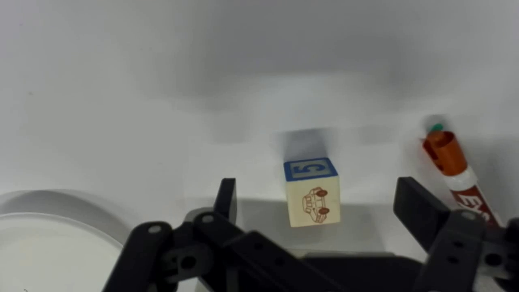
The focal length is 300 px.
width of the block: 0.030 m
